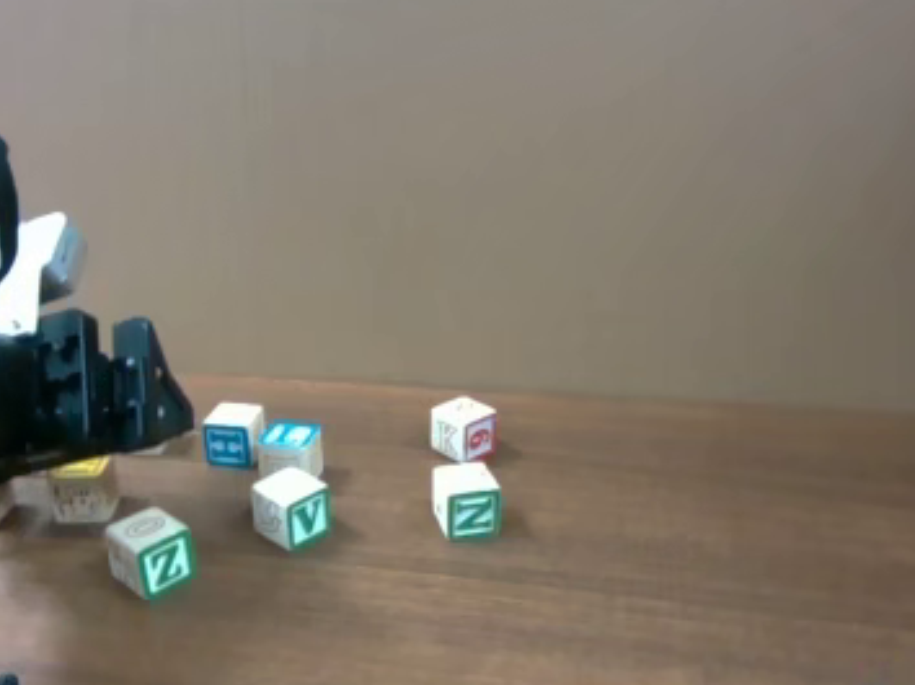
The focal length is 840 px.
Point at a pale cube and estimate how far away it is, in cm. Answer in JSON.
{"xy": [288, 497], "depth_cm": 44.2}
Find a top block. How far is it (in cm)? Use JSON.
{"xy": [458, 420], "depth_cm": 52.7}
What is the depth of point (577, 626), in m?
0.395
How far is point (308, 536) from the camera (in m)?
0.455
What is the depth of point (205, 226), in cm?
61.5
